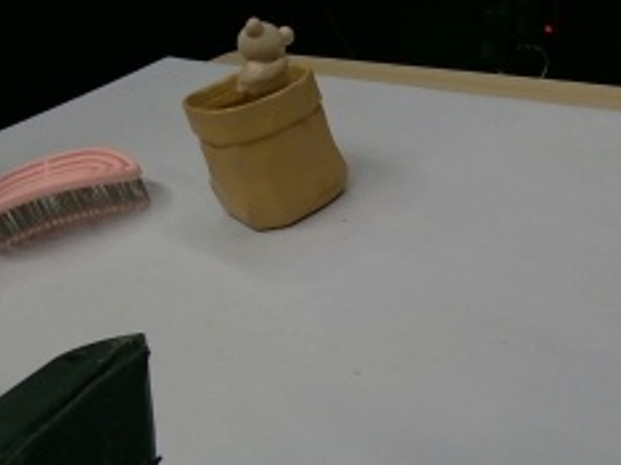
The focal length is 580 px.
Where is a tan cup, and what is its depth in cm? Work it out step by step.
Position in the image: (270, 154)
Endpoints: (251, 99), (295, 221)
Size in the image = sqrt((295 - 251)^2 + (221 - 99)^2) = 130 px
Actual size ≈ 7.4 cm
Depth = focal length * actual size / size in the image = 580 * 7.4 / 130 = 33.0 cm
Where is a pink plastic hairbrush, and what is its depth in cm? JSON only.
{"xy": [80, 183], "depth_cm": 37.7}
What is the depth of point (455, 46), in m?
1.47
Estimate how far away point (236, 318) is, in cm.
29.0
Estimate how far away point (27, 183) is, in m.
0.38
